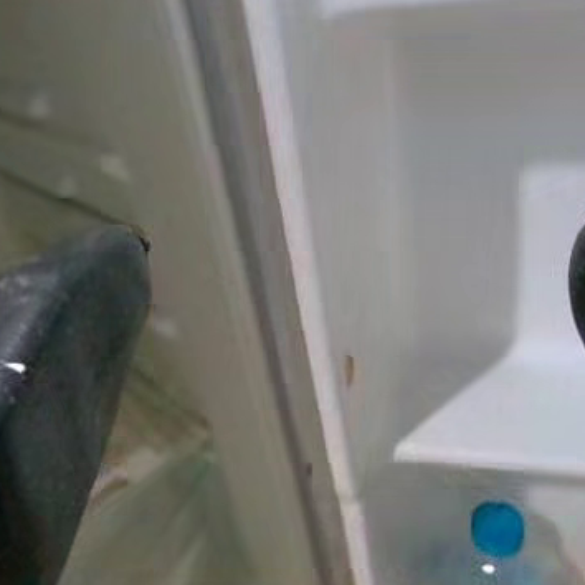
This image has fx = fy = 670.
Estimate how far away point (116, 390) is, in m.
0.090
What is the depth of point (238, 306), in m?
0.428
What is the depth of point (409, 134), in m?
0.295
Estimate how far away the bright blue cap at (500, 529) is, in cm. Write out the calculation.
True span: about 3.0 cm
Edges: (471, 529), (524, 529)
Apparent span = 524 - 471 = 53 px
Depth = focal length * true span / apparent span = 670 * 3.0 / 53 = 37.9 cm
